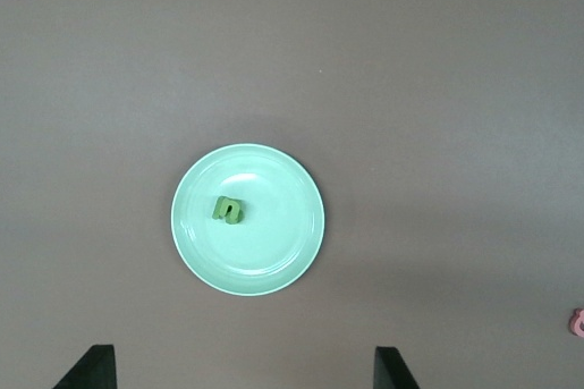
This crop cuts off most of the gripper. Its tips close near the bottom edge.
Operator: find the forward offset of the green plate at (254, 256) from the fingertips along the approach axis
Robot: 431 mm
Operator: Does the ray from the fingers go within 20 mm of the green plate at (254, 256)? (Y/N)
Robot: N
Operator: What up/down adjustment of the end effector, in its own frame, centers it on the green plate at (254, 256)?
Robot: 45 mm down
